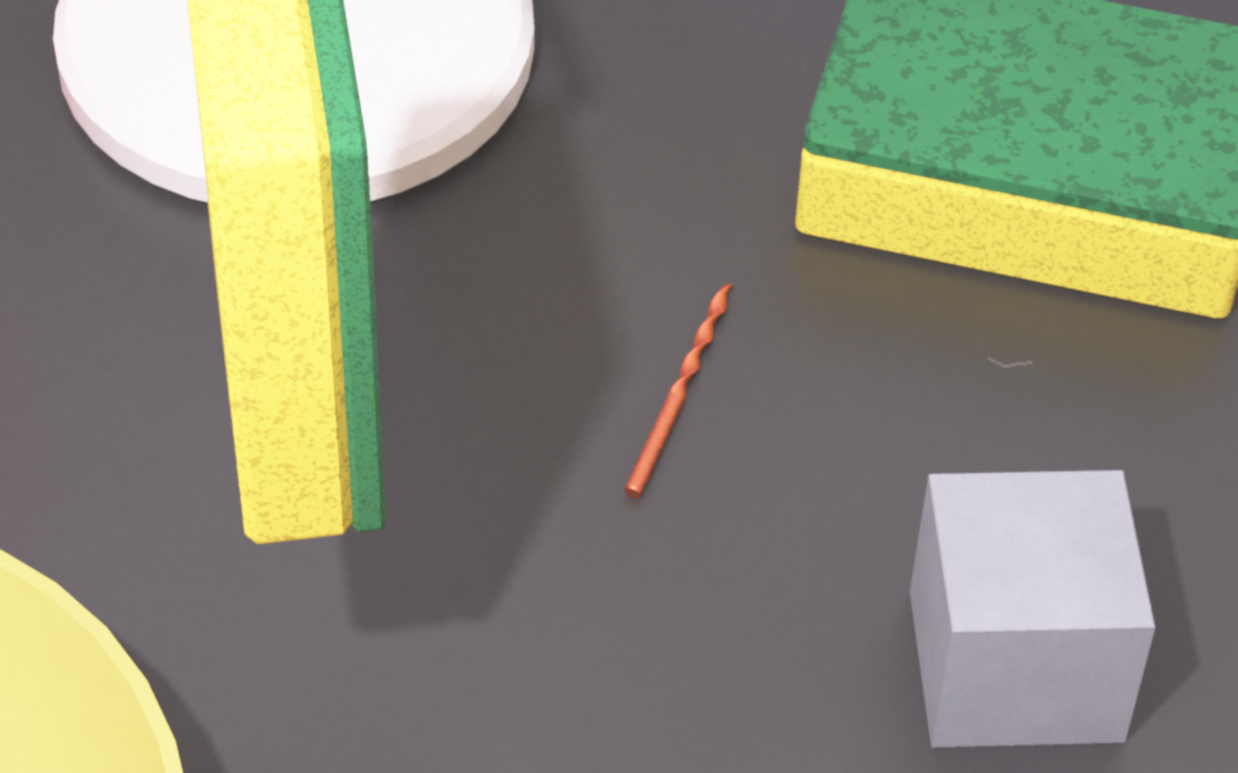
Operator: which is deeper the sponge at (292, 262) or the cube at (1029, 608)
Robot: The cube.
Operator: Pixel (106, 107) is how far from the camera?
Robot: Around 0.735 m.
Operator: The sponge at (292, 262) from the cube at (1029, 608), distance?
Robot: Around 0.184 m.
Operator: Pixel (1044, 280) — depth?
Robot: Around 0.721 m.
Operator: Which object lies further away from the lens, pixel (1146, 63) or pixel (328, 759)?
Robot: Pixel (1146, 63).
